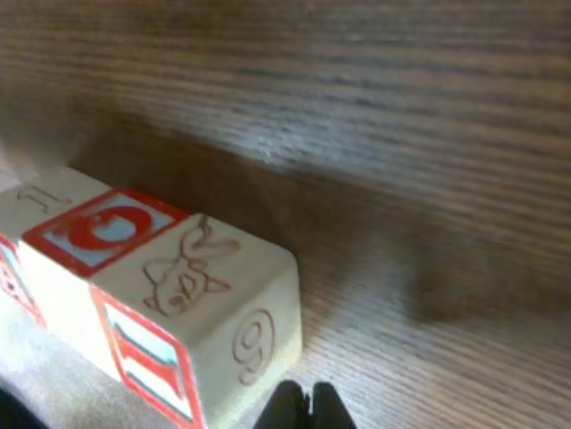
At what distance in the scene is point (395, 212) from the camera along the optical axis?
8.2cm

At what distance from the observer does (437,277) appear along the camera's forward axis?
0.083m

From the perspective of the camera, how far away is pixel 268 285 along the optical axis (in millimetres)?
97

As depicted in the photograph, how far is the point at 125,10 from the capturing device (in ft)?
0.341

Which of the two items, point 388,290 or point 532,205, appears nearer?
point 532,205

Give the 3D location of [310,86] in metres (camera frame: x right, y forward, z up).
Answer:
(0.004, 0.083, 0.021)

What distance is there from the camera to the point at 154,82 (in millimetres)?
109

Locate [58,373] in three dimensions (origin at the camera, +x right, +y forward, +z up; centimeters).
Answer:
(-12.4, 28.2, -8.7)

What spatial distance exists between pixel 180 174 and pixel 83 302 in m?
0.035

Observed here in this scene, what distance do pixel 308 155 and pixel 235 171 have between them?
0.067ft

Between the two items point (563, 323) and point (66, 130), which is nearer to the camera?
point (563, 323)

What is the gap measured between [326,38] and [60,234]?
2.96 inches

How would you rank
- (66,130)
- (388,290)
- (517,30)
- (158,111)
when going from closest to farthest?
(517,30) → (388,290) → (158,111) → (66,130)

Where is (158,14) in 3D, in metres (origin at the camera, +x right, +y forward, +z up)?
(-0.024, 0.099, 0.038)

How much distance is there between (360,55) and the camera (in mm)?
74

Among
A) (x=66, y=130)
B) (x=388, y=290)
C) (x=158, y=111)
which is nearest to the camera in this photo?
(x=388, y=290)

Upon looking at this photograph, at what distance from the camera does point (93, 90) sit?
0.126m

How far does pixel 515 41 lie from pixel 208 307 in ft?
0.210

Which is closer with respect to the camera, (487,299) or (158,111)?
(487,299)

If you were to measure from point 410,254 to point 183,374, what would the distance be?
45 millimetres

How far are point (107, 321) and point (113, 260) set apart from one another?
1.2cm

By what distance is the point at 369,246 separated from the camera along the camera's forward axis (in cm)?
8.9

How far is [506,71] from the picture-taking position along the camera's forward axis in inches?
2.44
